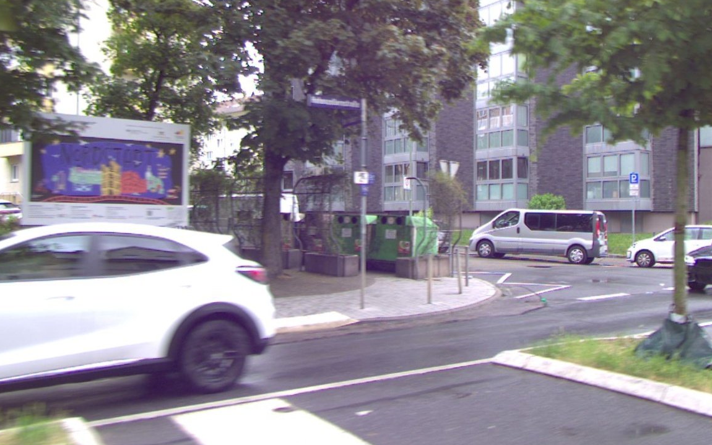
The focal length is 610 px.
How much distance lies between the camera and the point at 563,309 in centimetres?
1009

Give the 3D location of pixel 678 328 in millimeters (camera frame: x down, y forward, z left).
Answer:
(962, 5718, -3042)

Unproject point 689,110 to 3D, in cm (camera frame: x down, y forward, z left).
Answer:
(-106, 594, -329)

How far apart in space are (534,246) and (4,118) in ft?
60.5

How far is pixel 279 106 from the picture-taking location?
11.9 metres

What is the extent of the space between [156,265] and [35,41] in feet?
18.1

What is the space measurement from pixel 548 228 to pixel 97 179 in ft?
54.0

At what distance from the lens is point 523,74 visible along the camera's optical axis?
610 centimetres

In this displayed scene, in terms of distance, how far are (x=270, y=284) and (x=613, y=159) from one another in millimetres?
26363

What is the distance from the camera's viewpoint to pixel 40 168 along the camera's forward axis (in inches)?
441

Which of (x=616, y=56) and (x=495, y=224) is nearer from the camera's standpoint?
(x=616, y=56)

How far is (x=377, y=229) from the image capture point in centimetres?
1689

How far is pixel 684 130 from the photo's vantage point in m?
5.82

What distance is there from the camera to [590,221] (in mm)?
22043

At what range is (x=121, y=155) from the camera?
1193 cm

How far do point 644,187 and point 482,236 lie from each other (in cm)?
998

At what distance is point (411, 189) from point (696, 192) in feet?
47.5

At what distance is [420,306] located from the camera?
10.7 meters

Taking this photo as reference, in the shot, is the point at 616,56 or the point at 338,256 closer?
the point at 616,56

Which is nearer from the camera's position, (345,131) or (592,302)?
(592,302)

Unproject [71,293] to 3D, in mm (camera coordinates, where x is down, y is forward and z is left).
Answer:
(552, 5003, 2308)

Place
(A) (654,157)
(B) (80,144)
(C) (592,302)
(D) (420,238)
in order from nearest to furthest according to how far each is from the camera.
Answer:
(C) (592,302) < (B) (80,144) < (D) (420,238) < (A) (654,157)

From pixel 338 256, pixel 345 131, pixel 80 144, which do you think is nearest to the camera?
pixel 80 144
